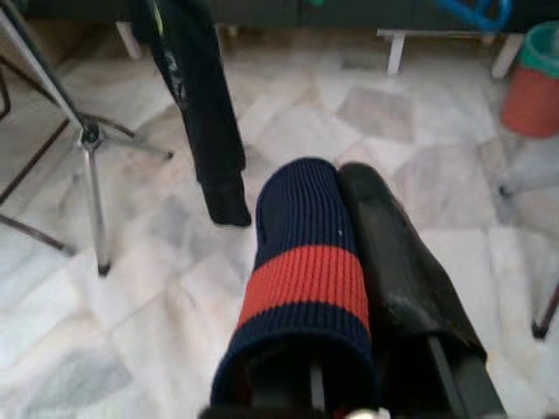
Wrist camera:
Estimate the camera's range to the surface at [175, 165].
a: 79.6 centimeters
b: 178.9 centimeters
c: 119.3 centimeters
c: 119.3 centimeters
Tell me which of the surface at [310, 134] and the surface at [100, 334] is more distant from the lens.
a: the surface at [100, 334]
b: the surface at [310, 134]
b: the surface at [310, 134]
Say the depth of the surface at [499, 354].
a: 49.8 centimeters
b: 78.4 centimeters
b: 78.4 centimeters
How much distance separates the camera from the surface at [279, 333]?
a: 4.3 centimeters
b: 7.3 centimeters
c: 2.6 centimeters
b: 7.3 centimeters
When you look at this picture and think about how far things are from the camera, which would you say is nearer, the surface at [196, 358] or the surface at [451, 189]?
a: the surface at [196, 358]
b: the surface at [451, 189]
a: the surface at [196, 358]
